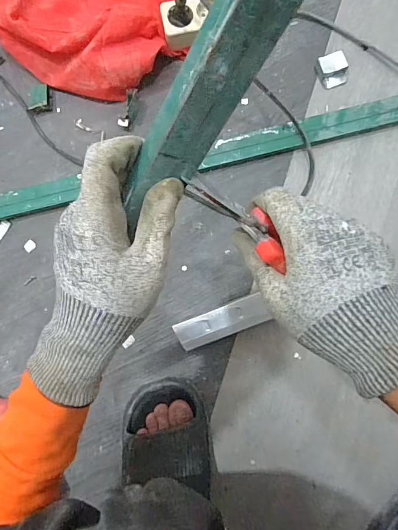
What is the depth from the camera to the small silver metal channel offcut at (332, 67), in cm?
58.4
